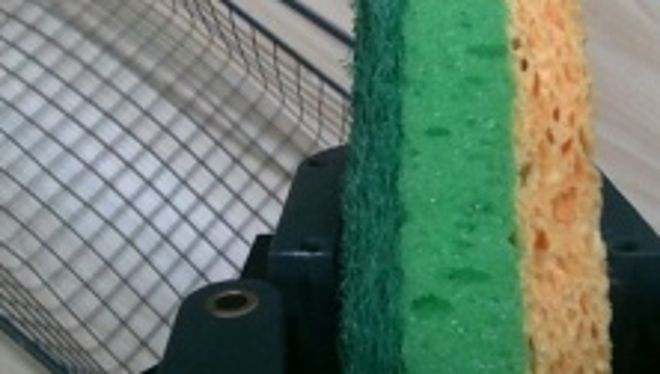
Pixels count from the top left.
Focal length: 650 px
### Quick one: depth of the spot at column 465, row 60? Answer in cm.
7.0 centimeters

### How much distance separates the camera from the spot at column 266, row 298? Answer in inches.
3.0 inches

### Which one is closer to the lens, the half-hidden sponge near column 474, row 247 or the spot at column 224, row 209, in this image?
The half-hidden sponge near column 474, row 247

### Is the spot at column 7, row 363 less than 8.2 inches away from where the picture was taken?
No

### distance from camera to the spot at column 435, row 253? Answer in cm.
6.4 centimeters

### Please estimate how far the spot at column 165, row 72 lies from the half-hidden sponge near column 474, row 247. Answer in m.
0.299 meters

